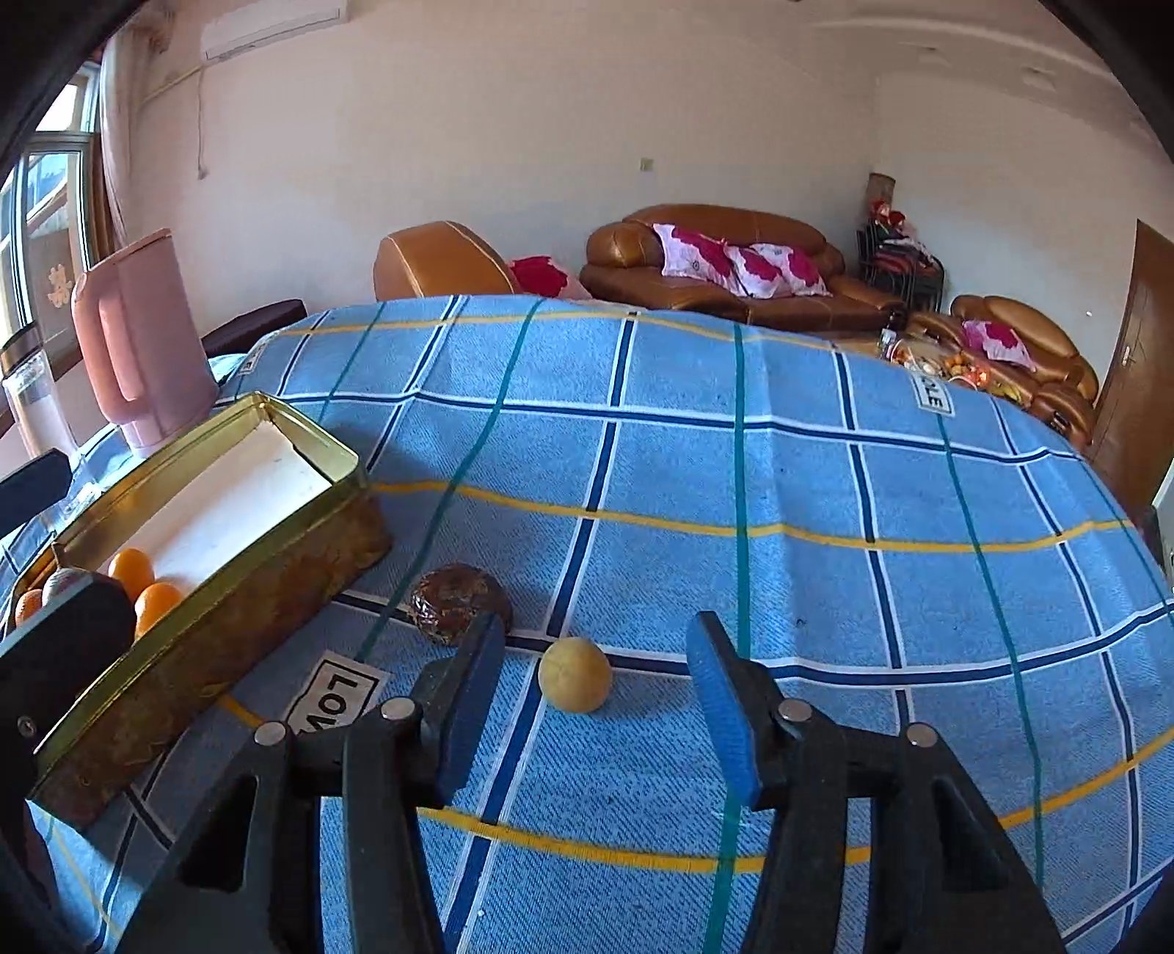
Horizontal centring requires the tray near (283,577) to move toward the right.
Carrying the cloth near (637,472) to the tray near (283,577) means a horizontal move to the left in the frame.
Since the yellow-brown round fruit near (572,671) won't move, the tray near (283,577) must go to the right in the image to meet it.
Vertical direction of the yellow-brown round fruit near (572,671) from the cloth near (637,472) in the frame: down
